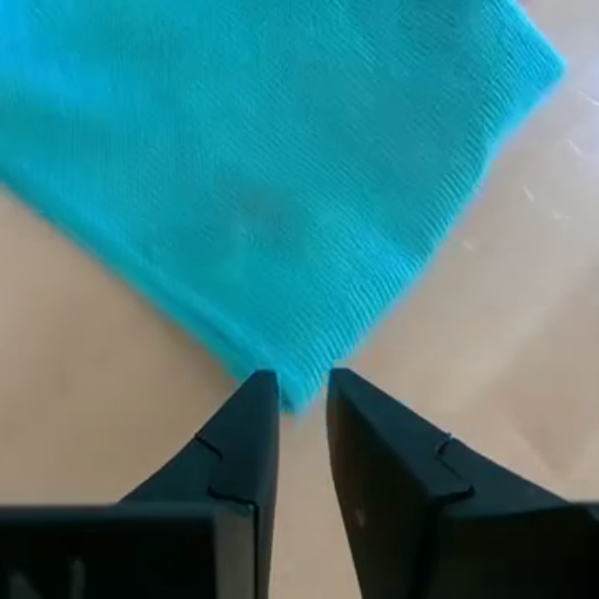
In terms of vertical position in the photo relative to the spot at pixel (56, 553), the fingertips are further up.
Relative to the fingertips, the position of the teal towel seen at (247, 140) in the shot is higher.
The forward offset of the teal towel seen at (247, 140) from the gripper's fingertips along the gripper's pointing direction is 2.6 in.
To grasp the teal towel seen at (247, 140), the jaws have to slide left.
